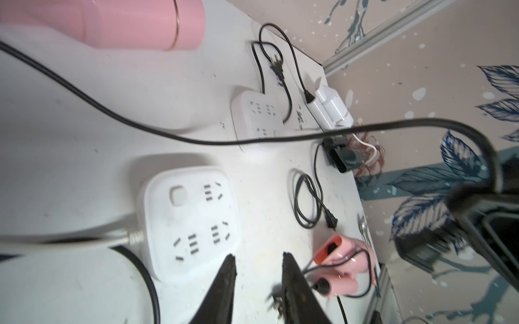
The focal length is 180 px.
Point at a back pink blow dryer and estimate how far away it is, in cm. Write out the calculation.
Location: (336, 281)
Edges: (344, 236), (345, 294)
Apparent size = √((345 − 344)² + (294 − 236)²) = 58 px
Physical size ≈ 11.7 cm
Depth = focal length × physical size ÷ apparent size = 180 × 11.7 ÷ 58 = 36.3 cm
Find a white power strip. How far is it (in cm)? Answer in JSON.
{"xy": [256, 115], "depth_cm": 29.0}
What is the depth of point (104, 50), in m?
0.187
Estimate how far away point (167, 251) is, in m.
0.157
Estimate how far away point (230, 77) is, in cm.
31.2
